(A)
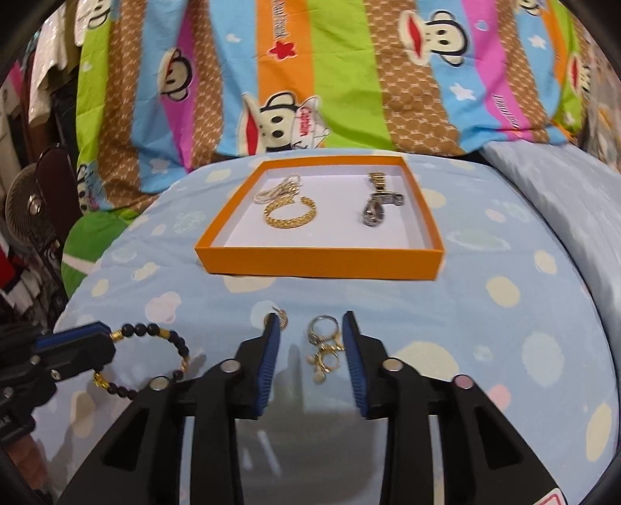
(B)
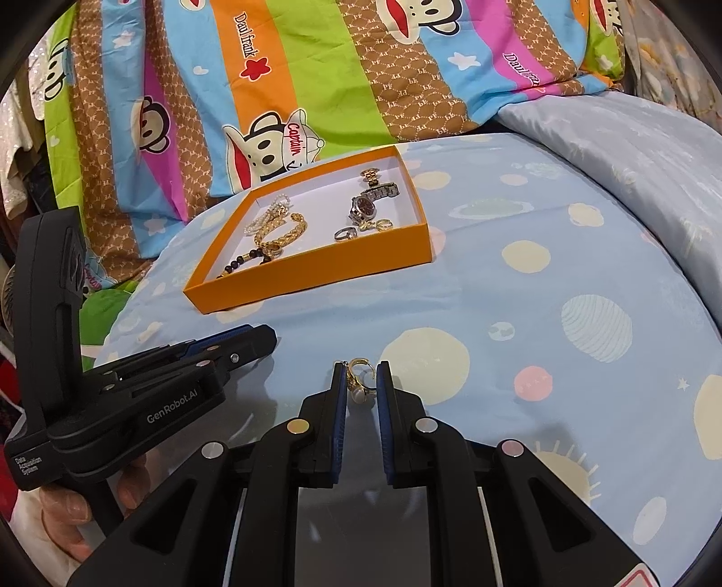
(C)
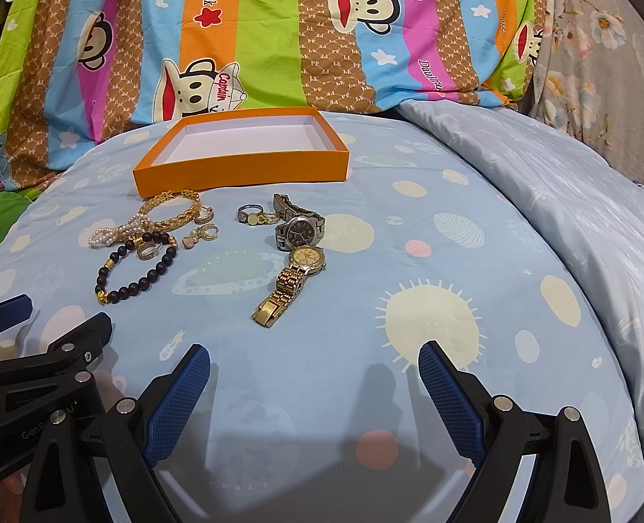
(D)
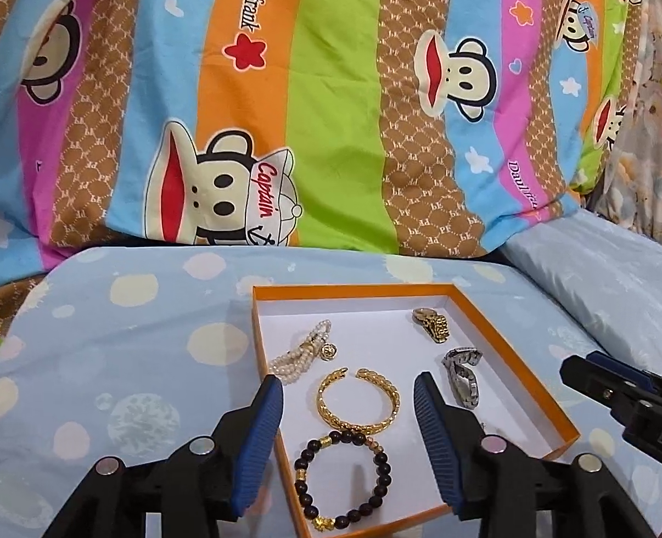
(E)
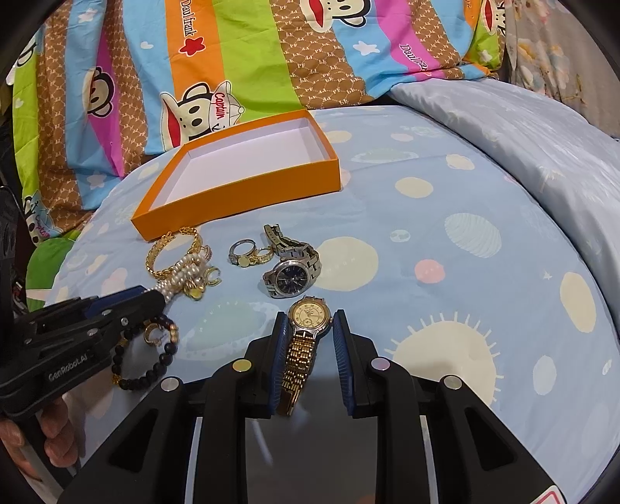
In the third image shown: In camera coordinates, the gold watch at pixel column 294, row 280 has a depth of 15 centimeters.
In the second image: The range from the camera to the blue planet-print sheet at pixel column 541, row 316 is 13 centimeters.
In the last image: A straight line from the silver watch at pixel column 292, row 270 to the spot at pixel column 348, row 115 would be 35 centimeters long.
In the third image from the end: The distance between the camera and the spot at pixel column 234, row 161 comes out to 23 centimeters.
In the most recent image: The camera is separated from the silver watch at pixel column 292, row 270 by 14 centimeters.
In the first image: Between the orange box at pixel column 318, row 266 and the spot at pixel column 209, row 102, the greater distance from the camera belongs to the spot at pixel column 209, row 102.
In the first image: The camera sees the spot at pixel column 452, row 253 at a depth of 20 centimeters.
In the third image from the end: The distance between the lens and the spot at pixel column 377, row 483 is 9 centimeters.
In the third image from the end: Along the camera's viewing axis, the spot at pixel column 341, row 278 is 17 centimeters out.
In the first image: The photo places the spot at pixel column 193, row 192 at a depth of 36 centimeters.
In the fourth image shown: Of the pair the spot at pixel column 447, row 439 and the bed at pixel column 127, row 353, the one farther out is the bed at pixel column 127, row 353.
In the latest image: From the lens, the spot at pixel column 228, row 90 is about 42 centimeters away.
